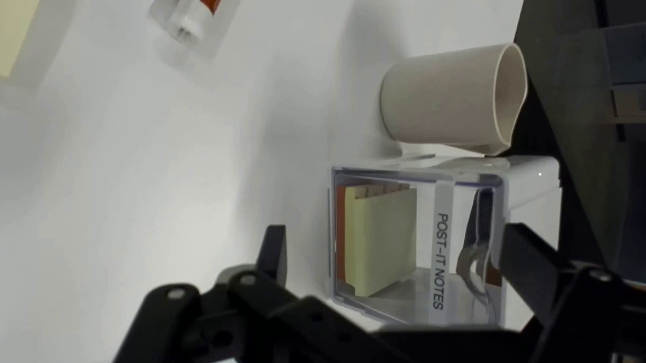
- What's the additional depth of the spot at pixel 408,270 compared with the spot at pixel 451,282 in centimeters?
- 9.9 cm
- I'd like the distance from the camera to the cup near 444,96. Measure in centimeters.
- 31.8 cm
- The spot at pixel 621,78 or the spot at pixel 18,27: which one is farther away from the camera?
- The spot at pixel 621,78
- how far past the spot at pixel 520,39 is the spot at pixel 629,98, depth-wise
Measure in centimeters.
- 182.0 cm
- Looking at this photo, what's the depth of the spot at pixel 461,112 in centimeters?
- 31.1 cm
